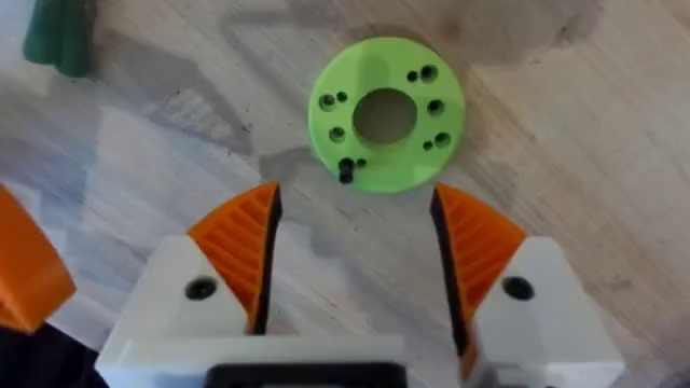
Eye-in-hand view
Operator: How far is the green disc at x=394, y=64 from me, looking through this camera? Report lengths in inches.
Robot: 8.3 inches or so.
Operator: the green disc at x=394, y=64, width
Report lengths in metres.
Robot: Best guess: 0.088 metres.
